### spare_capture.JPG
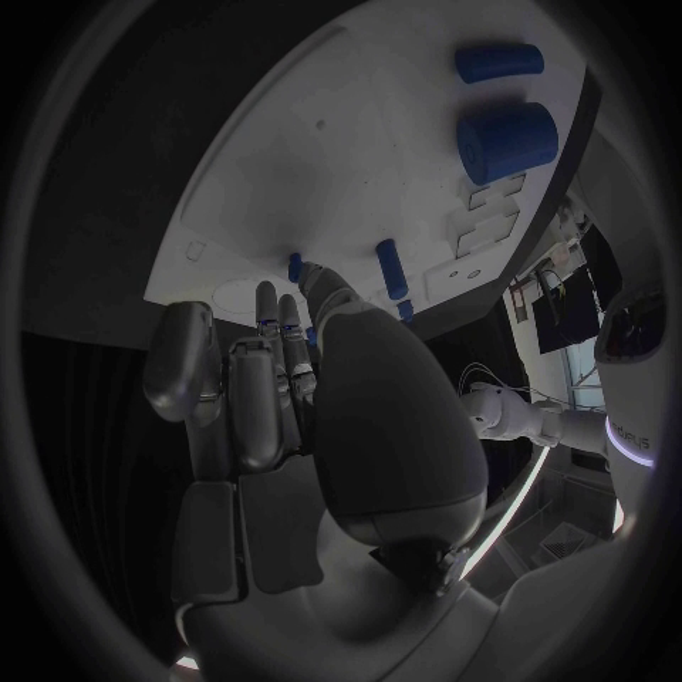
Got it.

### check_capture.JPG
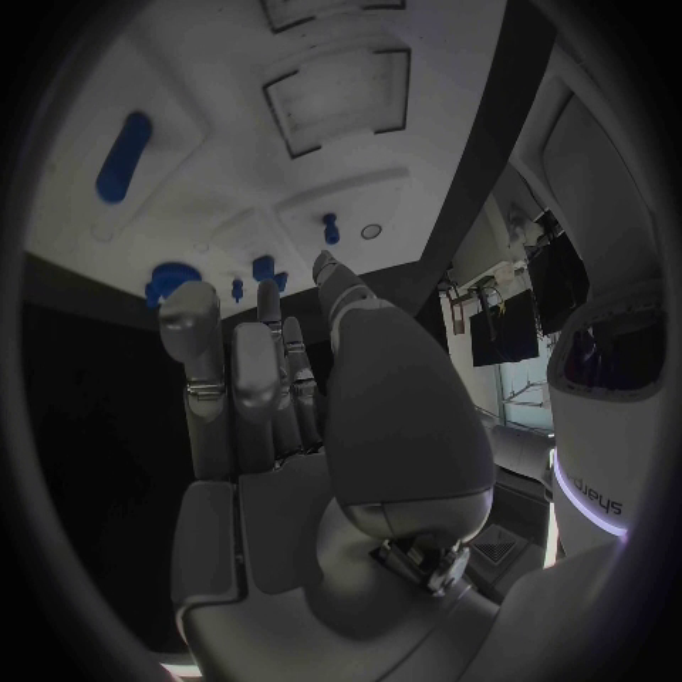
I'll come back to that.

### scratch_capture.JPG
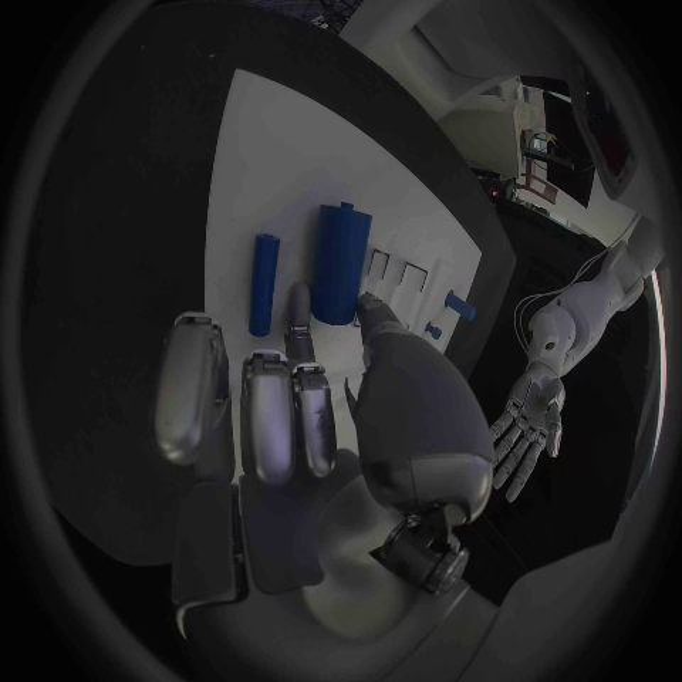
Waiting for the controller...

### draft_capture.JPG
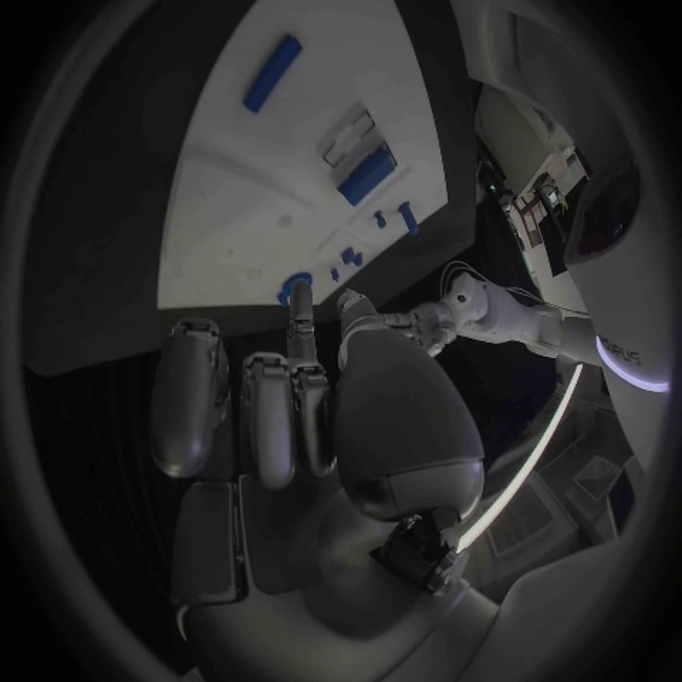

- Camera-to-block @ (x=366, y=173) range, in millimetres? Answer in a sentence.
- The z-distance from the camera to the block @ (x=366, y=173) is 174 mm.
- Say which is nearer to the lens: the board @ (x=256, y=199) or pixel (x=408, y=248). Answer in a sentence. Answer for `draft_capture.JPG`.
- Of the board @ (x=256, y=199) and pixel (x=408, y=248), the shallower in depth is the board @ (x=256, y=199).
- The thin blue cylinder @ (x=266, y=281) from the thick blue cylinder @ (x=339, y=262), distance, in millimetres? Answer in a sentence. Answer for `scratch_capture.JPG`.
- The vector from the thin blue cylinder @ (x=266, y=281) to the thick blue cylinder @ (x=339, y=262) has a length of 44 mm.
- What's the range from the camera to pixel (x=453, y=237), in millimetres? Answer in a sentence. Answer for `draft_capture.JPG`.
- The range from the camera to pixel (x=453, y=237) is 499 mm.
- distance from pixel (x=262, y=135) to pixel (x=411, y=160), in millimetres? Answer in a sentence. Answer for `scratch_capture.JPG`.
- The straight-line distance between pixel (x=262, y=135) and pixel (x=411, y=160) is 125 mm.
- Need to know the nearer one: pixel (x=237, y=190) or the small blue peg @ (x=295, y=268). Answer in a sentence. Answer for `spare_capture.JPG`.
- The nearer to the camera, of pixel (x=237, y=190) and the small blue peg @ (x=295, y=268), is pixel (x=237, y=190).
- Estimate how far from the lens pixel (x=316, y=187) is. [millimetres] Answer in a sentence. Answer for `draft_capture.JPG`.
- The distance between the camera and pixel (x=316, y=187) comes out to 203 mm.
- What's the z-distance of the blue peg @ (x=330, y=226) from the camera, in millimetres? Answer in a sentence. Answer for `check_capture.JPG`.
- The estimated depth of the blue peg @ (x=330, y=226) from the camera is 150 mm.
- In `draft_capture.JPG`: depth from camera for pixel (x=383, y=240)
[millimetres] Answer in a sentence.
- The camera is separated from pixel (x=383, y=240) by 376 mm.
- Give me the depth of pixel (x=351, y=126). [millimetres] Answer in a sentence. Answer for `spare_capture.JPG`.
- In camera coordinates, pixel (x=351, y=126) has a depth of 66 mm.
